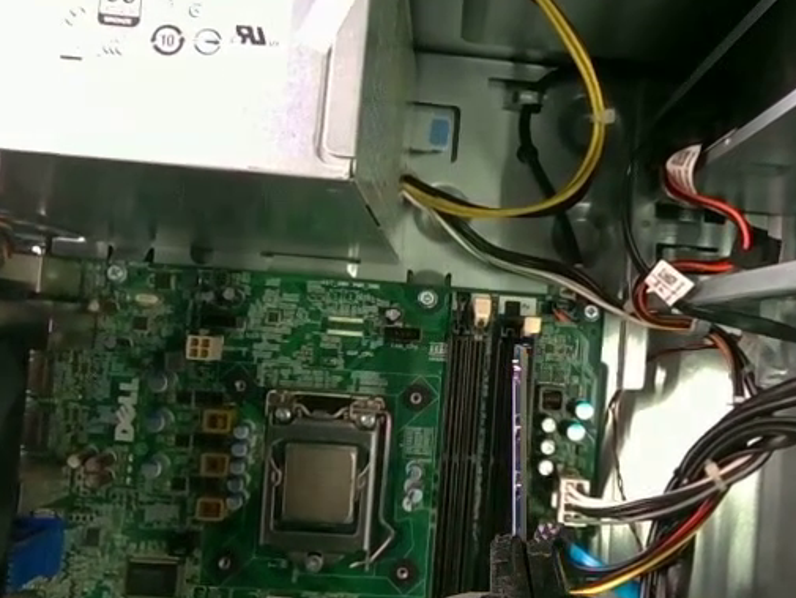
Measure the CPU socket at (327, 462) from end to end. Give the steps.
Physical size ≈ 6.7 cm
Endpoints: (322, 555), (332, 396)
Size in pixels = √((332 - 322)² + (555 - 396)²) = 159 px
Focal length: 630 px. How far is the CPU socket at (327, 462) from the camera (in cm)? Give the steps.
Depth = focal length × physical size / size in pixels = 630 × 6.7 / 159 = 26.5 cm
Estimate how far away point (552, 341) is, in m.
0.278
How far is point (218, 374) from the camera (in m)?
0.267
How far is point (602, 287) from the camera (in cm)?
28.8
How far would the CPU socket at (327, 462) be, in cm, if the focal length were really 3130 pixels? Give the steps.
Depth = focal length × physical size / size in pixels = 3130 × 6.7 / 159 = 131.9 cm
